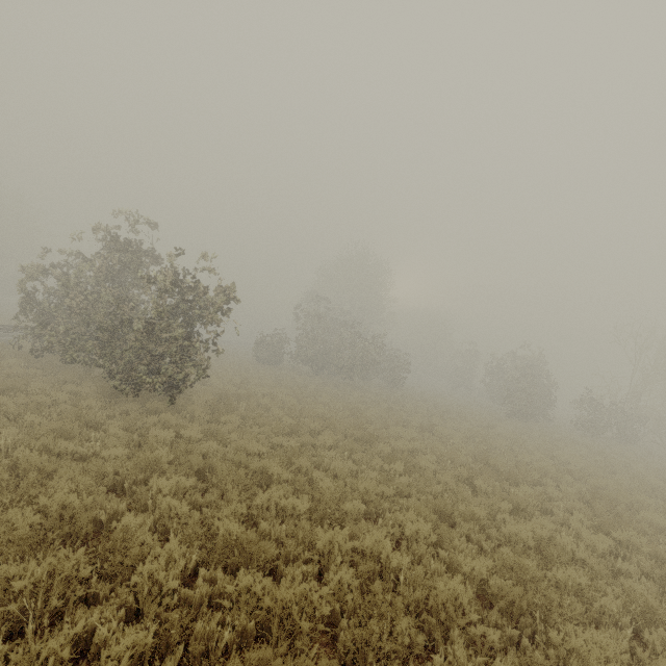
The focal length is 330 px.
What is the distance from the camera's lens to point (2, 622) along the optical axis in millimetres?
3398

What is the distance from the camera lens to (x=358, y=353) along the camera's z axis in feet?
99.3

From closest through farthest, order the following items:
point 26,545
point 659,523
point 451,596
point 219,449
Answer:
point 26,545 → point 451,596 → point 219,449 → point 659,523

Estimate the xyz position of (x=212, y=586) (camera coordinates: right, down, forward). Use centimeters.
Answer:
(-164, 347, 455)

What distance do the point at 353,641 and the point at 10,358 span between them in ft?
58.4

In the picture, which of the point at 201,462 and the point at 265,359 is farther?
the point at 265,359

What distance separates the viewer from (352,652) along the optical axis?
3779mm

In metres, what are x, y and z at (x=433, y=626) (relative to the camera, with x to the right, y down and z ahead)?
(1.34, 3.93, 4.45)

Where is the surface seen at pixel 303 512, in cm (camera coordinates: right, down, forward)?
(-55, 334, 620)

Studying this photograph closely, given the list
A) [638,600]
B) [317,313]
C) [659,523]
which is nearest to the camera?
[638,600]

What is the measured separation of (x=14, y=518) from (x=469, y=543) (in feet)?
24.7

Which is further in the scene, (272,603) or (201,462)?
(201,462)

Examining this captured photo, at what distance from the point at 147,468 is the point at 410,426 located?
13.4m

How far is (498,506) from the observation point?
8367 millimetres

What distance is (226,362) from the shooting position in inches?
1091

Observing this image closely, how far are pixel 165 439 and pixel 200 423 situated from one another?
223 cm

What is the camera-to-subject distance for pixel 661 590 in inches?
257

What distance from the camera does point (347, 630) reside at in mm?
3939

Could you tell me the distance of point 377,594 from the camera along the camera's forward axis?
14.7 feet

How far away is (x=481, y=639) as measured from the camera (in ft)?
14.0

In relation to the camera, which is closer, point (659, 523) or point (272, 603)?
point (272, 603)

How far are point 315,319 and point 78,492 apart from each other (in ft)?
84.1
